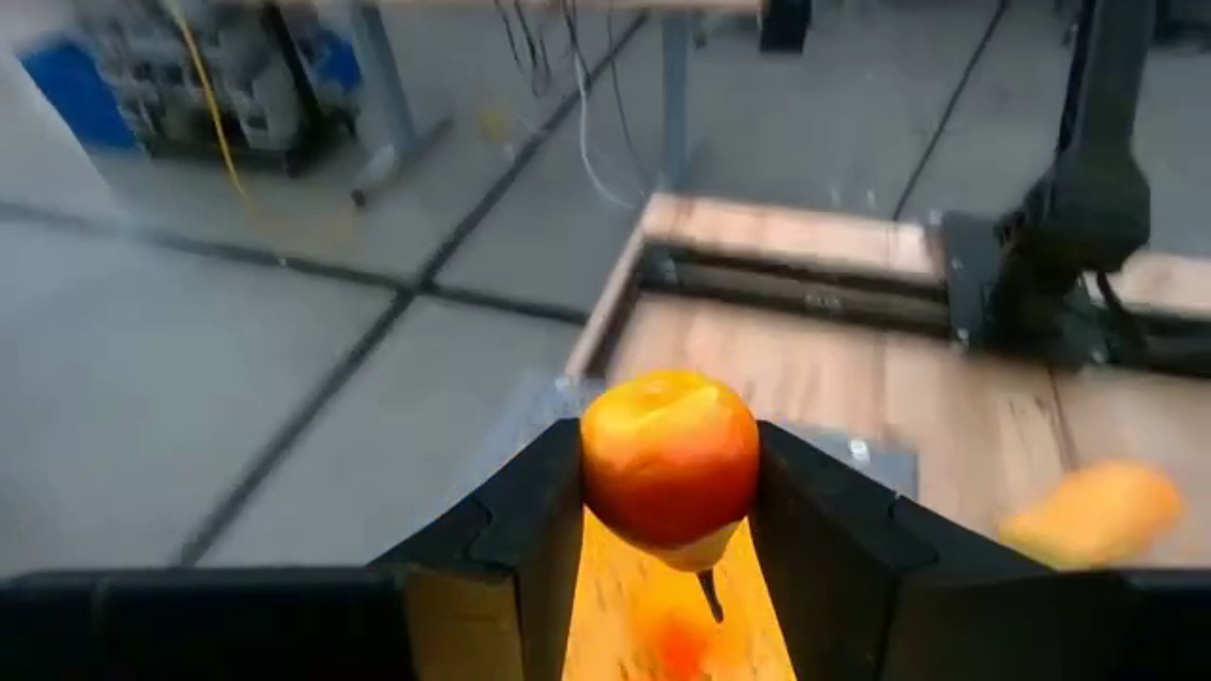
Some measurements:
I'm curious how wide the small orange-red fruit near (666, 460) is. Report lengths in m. 0.026 meters
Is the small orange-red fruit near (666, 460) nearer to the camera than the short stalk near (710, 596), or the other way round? the small orange-red fruit
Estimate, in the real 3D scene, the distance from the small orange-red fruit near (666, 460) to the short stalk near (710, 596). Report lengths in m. 0.179 meters
